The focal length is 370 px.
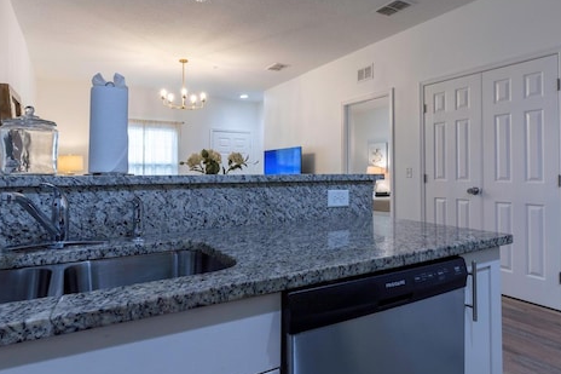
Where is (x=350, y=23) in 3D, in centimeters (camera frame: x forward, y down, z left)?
(380, -172, -74)

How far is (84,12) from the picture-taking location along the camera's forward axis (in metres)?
3.59

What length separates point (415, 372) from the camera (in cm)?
94

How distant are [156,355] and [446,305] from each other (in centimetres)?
77

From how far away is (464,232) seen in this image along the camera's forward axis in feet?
4.15

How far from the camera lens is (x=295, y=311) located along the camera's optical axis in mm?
756

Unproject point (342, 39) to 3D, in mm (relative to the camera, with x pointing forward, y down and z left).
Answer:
(4241, -1733, -740)

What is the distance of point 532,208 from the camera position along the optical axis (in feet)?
9.31

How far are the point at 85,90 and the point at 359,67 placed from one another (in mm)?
4637

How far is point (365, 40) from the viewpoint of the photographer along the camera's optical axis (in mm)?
4258

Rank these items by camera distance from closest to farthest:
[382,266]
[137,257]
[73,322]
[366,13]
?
[73,322]
[382,266]
[137,257]
[366,13]

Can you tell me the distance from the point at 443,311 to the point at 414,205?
9.93 feet

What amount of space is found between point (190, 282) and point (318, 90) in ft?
16.5

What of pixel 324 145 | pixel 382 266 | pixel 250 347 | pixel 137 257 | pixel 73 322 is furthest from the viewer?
pixel 324 145

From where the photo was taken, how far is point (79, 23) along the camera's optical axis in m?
3.85

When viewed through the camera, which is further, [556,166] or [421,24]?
[421,24]

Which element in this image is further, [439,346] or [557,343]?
[557,343]

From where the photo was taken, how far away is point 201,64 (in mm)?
5222

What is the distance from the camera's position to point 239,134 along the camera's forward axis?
7.61m

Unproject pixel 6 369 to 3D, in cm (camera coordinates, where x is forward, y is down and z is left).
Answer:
(56, 27, 40)

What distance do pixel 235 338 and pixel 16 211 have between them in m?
0.84

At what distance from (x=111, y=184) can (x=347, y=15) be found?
3155 mm

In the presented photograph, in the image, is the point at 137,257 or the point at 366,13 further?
the point at 366,13
